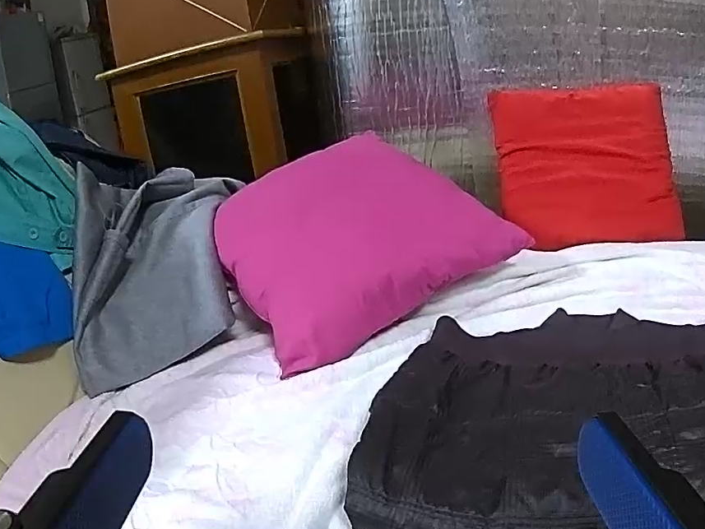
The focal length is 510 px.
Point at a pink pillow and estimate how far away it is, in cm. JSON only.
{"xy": [340, 242], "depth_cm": 69.3}
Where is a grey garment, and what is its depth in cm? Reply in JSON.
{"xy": [148, 275], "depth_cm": 75.7}
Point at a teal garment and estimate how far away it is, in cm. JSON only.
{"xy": [6, 186], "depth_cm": 64.2}
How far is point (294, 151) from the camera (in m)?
1.151
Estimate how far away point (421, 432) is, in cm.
44.8
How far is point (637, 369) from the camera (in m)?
0.475
